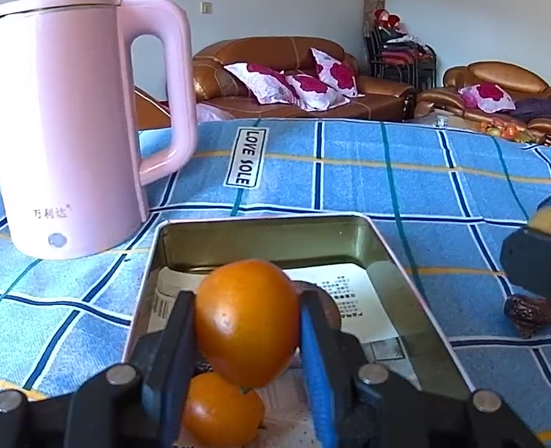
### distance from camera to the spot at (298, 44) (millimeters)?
~2927 millimeters

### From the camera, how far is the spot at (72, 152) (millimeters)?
~263 millimeters

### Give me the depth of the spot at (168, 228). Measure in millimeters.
~257 millimeters

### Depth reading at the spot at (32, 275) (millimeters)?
~258 millimeters

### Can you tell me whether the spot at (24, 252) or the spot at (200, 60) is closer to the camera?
the spot at (24, 252)

